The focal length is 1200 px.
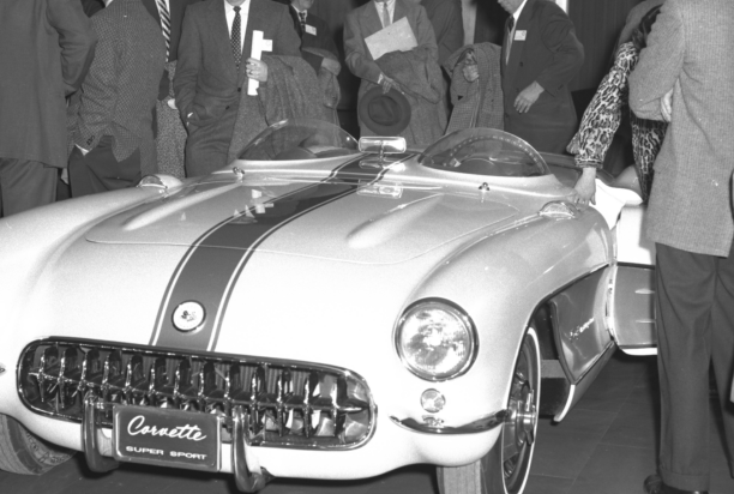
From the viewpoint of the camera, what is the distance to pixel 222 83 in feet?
18.8

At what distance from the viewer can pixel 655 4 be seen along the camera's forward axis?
560cm

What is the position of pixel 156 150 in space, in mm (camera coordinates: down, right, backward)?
(-474, -1032, -5911)

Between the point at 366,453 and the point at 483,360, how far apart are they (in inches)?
15.1

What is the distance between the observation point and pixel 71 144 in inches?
218

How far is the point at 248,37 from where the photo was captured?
5.67 metres

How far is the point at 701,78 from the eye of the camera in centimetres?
344

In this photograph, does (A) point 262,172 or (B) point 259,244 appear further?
(A) point 262,172

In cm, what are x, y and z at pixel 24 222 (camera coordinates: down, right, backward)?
(-8, -106, -374)

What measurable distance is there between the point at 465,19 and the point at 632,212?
266 inches

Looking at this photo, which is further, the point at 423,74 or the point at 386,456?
the point at 423,74

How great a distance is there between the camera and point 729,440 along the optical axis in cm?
385

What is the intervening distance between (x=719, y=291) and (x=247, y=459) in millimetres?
1541

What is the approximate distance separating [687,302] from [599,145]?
0.74 metres

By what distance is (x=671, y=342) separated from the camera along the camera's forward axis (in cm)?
360

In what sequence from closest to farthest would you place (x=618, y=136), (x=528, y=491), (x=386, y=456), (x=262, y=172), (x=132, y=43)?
(x=386, y=456) < (x=528, y=491) < (x=262, y=172) < (x=132, y=43) < (x=618, y=136)

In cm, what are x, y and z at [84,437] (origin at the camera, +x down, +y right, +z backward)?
(50, -75, -321)

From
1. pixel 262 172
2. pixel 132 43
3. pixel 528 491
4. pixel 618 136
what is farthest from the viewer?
pixel 618 136

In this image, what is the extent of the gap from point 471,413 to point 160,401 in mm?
835

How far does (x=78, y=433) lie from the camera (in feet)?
10.8

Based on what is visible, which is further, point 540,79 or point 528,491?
point 540,79

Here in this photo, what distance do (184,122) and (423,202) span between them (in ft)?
7.27

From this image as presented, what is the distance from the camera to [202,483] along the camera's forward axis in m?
3.86
